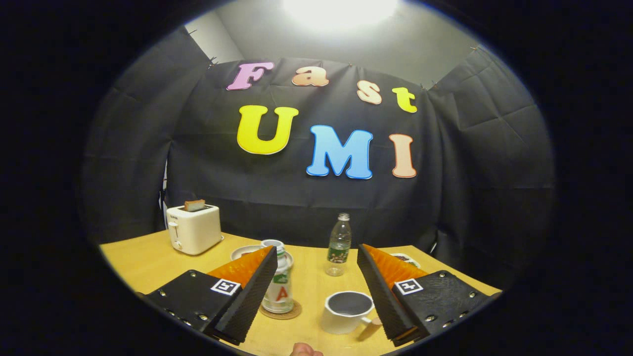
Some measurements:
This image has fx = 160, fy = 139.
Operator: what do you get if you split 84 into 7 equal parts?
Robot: each part is 12.
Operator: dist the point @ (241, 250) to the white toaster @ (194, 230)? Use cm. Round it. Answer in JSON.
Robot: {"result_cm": 17}
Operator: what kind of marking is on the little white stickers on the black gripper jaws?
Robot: black square marker pattern
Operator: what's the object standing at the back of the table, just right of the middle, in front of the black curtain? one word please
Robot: bottle
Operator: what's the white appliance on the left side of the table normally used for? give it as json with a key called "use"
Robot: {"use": "toasting bread"}
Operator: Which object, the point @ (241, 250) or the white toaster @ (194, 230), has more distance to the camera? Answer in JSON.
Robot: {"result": "point @ (241, 250)"}
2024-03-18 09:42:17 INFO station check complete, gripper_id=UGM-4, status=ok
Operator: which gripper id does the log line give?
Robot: UGM-4
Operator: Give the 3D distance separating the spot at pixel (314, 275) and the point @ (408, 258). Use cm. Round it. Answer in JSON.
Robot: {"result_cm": 38}
